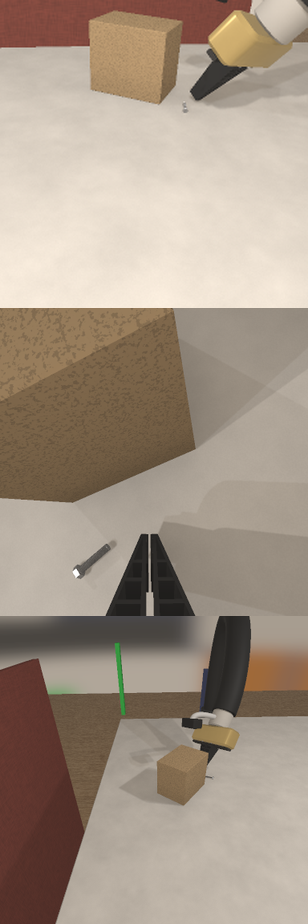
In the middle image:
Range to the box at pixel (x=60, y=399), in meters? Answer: 0.050 meters
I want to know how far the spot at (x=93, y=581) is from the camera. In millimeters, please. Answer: 127 millimeters
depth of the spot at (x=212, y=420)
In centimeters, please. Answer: 13.1 centimeters
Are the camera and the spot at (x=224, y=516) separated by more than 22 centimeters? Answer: No
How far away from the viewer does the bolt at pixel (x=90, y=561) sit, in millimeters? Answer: 125 millimeters
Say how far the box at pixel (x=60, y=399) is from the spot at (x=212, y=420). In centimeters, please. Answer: 9.7 centimeters
